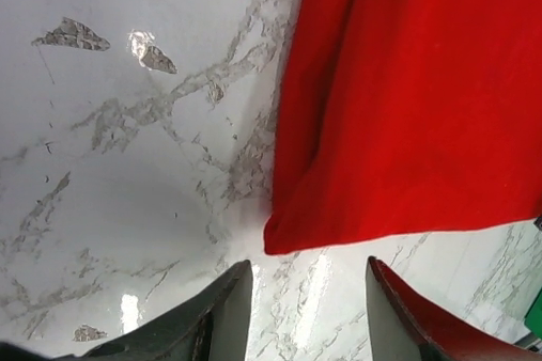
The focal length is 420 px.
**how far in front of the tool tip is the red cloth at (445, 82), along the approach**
About 5 centimetres.

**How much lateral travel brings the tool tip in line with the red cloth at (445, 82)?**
5 centimetres to the right, approximately.

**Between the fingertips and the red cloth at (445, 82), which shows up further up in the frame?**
The red cloth at (445, 82) is further up in the frame.

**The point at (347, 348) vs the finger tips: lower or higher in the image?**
The point at (347, 348) is lower in the image.

